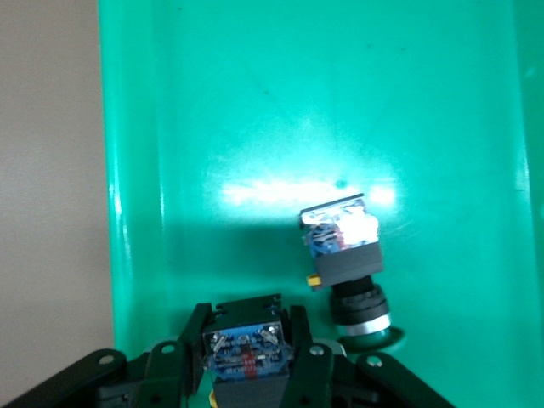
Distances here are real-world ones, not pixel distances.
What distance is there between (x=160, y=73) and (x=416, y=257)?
18.6 centimetres

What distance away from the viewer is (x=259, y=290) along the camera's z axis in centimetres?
19.0

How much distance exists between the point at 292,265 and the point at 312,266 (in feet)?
0.037

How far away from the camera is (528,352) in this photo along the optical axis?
183 millimetres

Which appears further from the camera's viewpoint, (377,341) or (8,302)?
(8,302)

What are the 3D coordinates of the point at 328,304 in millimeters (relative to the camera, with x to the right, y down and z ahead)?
(31, 57, 188)

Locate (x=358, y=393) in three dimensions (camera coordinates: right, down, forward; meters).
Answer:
(0.027, 0.060, 0.103)

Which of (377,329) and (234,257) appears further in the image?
(234,257)

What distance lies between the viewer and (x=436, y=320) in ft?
0.608

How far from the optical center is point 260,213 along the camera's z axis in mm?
192

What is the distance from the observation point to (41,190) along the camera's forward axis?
19.9 cm

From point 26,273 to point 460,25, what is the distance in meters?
0.297

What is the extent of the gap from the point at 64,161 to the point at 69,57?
6.4cm

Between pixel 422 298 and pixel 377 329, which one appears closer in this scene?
pixel 377 329

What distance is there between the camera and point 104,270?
0.641 ft

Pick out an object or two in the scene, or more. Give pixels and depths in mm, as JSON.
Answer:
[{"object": "green-capped button", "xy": [344, 255], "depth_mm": 159}]

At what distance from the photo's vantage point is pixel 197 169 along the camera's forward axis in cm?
19.5

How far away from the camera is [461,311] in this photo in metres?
0.185
